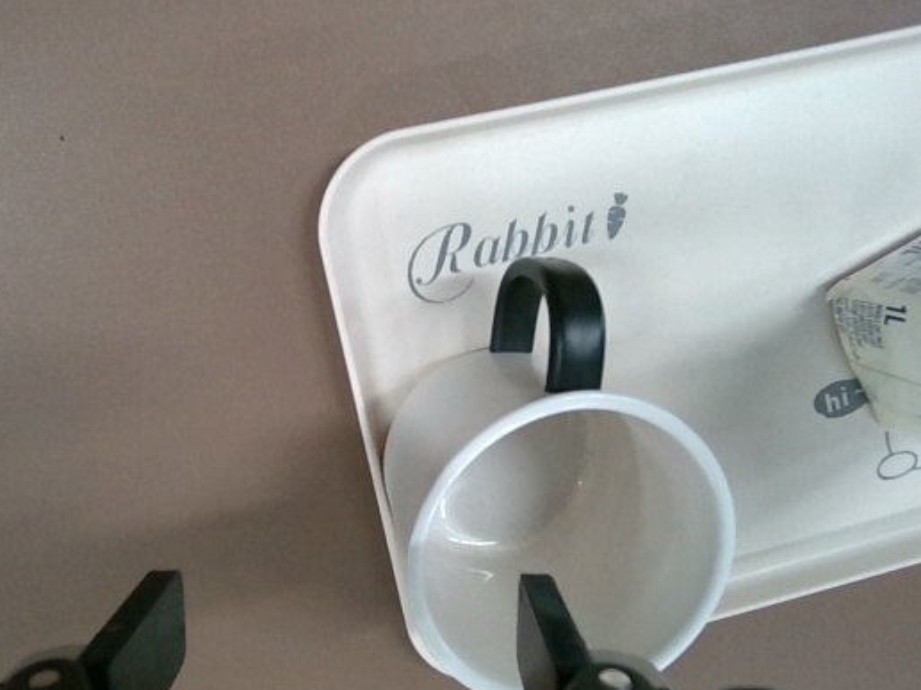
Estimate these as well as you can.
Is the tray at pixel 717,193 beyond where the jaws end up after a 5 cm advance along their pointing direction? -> Yes
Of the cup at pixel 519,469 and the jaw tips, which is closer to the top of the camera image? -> The cup at pixel 519,469
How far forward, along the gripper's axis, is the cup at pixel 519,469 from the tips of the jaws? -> 113 mm
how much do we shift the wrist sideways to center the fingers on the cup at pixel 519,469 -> Right by 61 mm
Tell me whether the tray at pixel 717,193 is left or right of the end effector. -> Right
